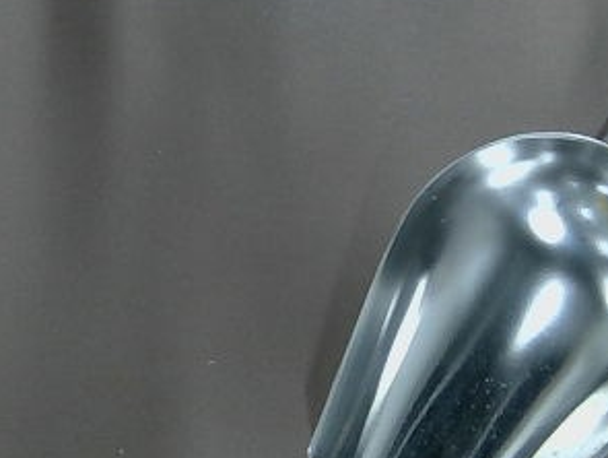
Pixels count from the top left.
Find the depth of the metal scoop at [510, 355].
~0.313m
Please report the distance between the lens and the spot at [318, 172].
~0.342m
What's the z-distance of the spot at [314, 263] from the camera?
~0.338m
Estimate how far from the lens the spot at [483, 440] is.
~0.311m
How far does the spot at [347, 60] lie from the point of view of this shot?
~0.348m
Depth reading at the spot at [306, 456]?
~0.329m
How far is the spot at [314, 263] away from the metal scoop at [510, 355]?
~0.074m
Estimate the camera's range to the spot at [538, 252].
~0.317m
